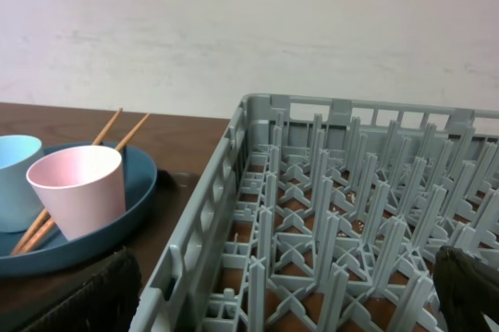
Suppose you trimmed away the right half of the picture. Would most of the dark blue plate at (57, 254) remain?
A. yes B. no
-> A.
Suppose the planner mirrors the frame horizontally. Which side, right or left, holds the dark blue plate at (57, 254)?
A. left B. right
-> B.
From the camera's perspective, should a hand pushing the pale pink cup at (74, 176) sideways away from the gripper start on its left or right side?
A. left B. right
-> B.
